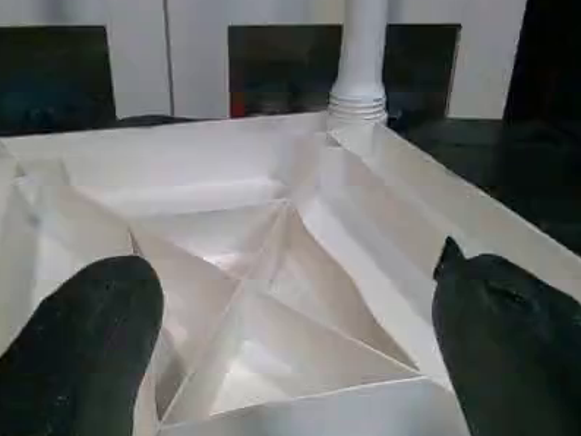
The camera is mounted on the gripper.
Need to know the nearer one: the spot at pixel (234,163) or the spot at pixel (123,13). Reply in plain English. The spot at pixel (234,163) is nearer the lens.
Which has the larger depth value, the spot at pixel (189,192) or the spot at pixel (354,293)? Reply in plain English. Looks like the spot at pixel (189,192).
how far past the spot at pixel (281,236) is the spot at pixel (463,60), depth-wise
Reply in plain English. 296 mm, approximately.
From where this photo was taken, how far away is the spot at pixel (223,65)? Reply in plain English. Estimated at 737 mm.
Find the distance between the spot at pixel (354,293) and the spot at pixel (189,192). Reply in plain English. I'd say 259 mm.
